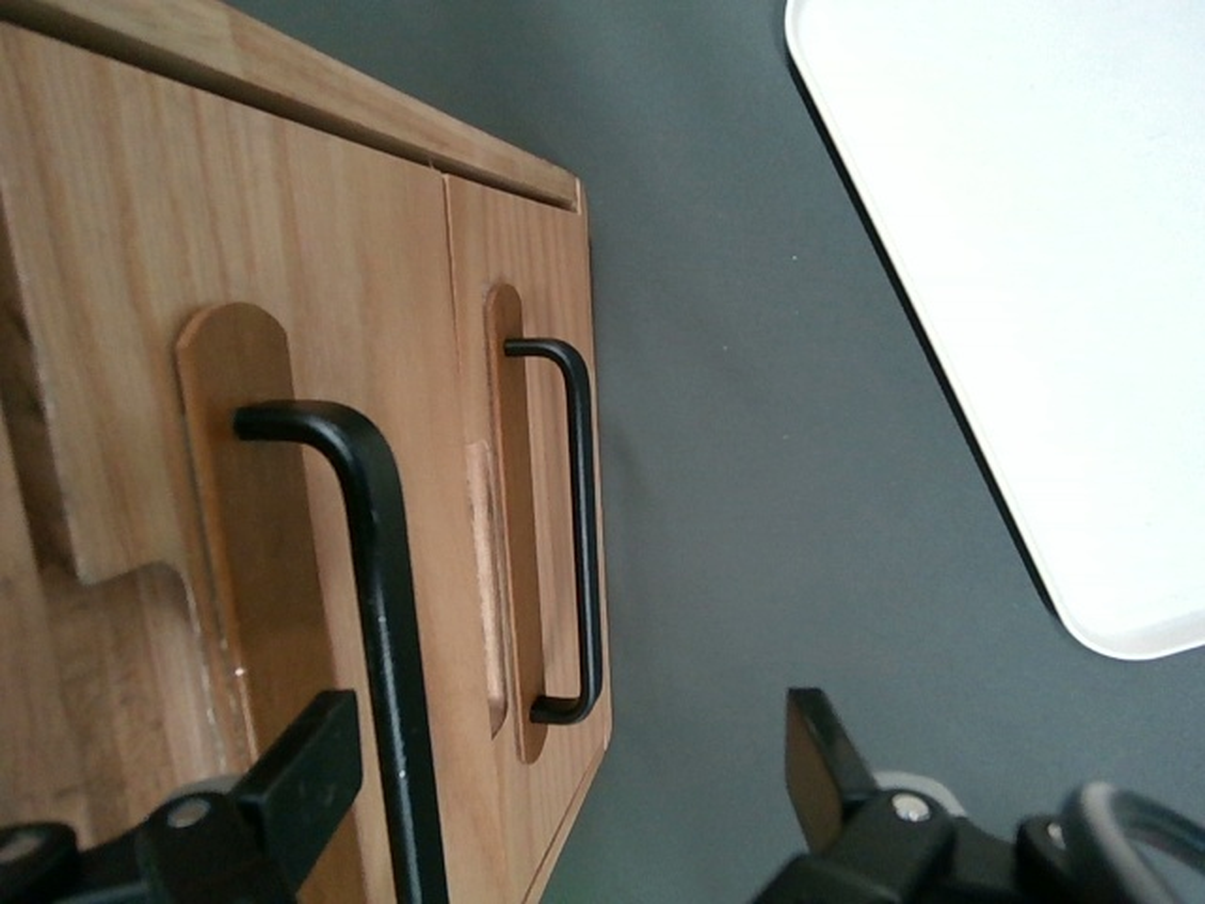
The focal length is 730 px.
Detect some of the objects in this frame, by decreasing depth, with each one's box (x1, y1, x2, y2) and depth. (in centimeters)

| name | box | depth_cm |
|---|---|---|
| white tray | [785, 0, 1205, 659] | 33.7 |
| wooden cabinet | [0, 0, 610, 904] | 13.7 |

